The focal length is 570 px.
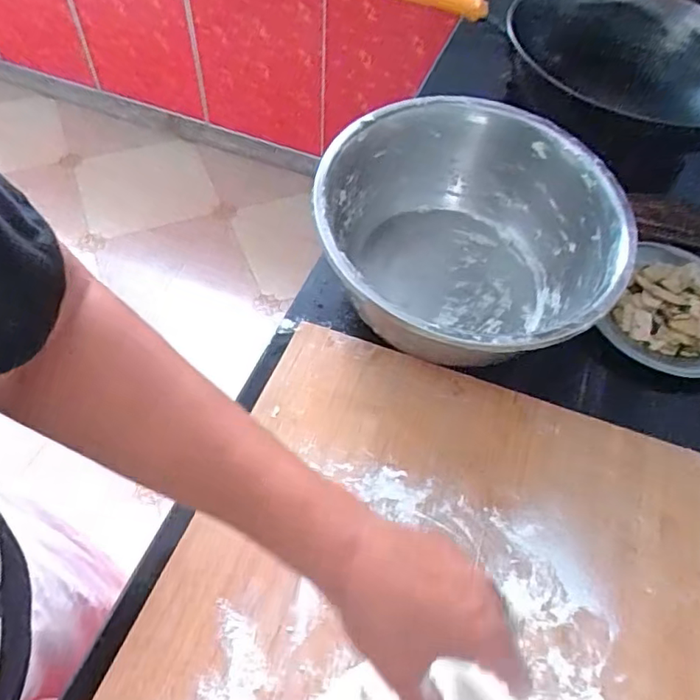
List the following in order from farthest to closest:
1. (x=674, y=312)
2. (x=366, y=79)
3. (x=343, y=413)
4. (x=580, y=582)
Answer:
1. (x=366, y=79)
2. (x=674, y=312)
3. (x=343, y=413)
4. (x=580, y=582)

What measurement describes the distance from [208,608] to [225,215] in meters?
1.731

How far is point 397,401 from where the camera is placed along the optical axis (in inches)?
24.03

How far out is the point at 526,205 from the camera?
745 millimetres

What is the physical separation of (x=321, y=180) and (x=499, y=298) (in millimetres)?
268

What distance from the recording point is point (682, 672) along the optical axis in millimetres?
476

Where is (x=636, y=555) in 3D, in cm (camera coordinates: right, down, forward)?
(26.2, 18.8, 52.2)

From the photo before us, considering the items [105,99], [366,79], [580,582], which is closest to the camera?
[580,582]

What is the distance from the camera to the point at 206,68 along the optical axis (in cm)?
199.6

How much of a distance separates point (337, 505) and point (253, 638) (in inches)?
9.73

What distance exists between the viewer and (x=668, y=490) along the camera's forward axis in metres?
0.548

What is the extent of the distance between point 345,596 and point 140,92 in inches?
94.29

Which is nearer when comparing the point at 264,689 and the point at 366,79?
the point at 264,689

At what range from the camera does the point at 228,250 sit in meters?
1.924

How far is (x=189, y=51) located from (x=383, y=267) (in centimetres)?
169.9

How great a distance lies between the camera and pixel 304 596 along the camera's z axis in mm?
492

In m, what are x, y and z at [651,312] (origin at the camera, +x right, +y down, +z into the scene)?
(0.367, -0.046, 0.693)

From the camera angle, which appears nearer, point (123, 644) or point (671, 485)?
point (123, 644)

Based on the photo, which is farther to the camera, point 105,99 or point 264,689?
point 105,99

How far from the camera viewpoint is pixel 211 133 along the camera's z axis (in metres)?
2.190

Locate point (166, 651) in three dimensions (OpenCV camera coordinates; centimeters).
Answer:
(-15.1, 24.8, 46.9)

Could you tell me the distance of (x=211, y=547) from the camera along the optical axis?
1.670 ft

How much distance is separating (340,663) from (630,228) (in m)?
0.504
